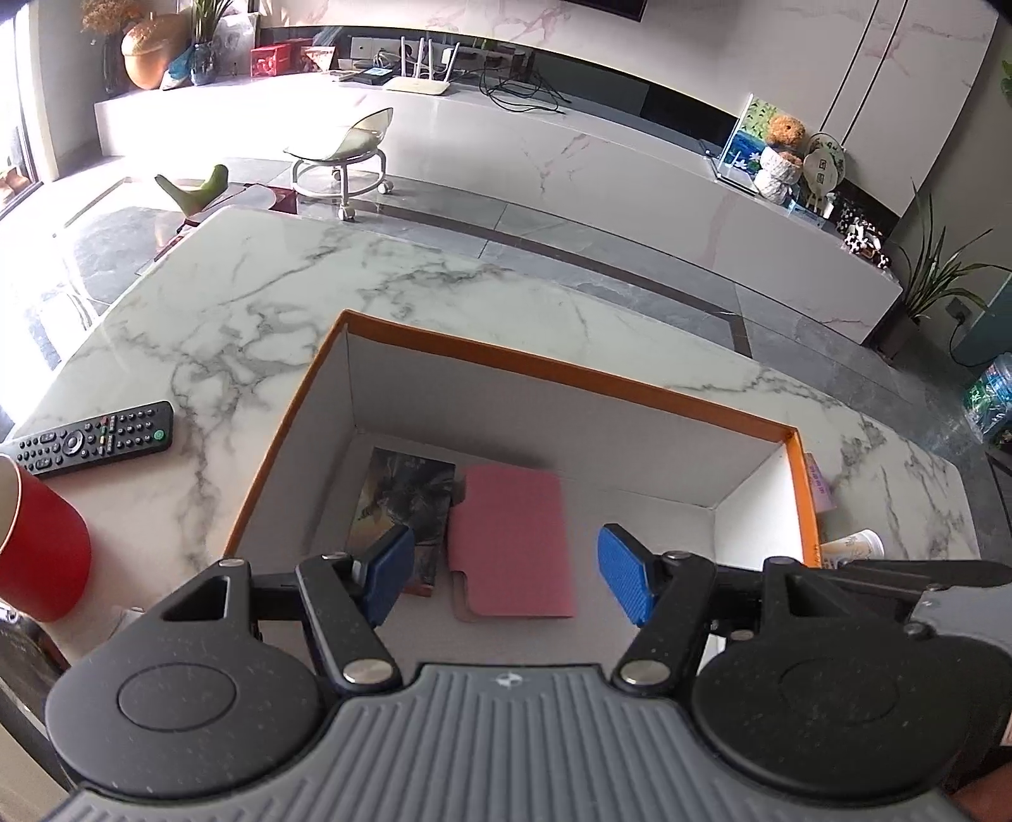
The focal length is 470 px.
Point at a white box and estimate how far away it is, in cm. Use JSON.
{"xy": [506, 418], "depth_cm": 29.3}
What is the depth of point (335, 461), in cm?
29.4
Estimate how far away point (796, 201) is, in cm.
120.3
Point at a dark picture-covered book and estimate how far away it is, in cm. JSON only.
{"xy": [405, 500], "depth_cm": 28.2}
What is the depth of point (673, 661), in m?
0.062
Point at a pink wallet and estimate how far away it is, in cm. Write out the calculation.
Location: (512, 544)
Edge pixels: (445, 541), (566, 539)
Span in pixels = √((566 - 445)² + (541 - 539)²) = 121 px
Real span ≈ 7.8 cm
Depth = focal length · real span / span in pixels = 470 · 7.8 / 121 = 30.3 cm
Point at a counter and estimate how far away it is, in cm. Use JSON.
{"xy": [265, 329], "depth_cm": 37.4}
